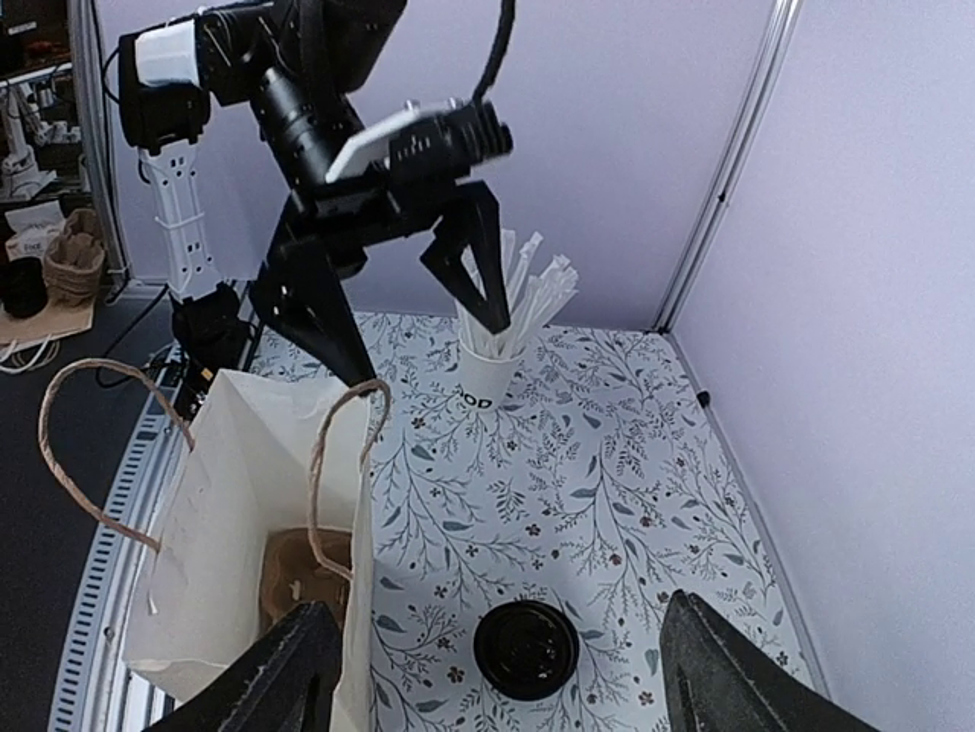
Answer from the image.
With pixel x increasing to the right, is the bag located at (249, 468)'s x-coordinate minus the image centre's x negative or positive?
Negative
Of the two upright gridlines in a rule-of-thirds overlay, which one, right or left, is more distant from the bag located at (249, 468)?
Right
